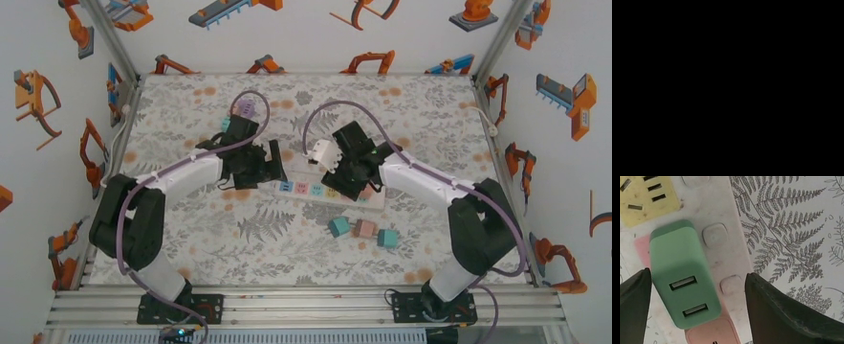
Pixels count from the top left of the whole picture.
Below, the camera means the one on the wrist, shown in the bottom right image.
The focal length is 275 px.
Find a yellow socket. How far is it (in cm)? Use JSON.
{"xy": [640, 191], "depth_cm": 15.1}
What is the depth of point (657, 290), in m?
0.128
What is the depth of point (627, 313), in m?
0.101
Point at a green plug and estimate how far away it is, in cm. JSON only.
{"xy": [683, 278], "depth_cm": 12.5}
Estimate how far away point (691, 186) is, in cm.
15.5
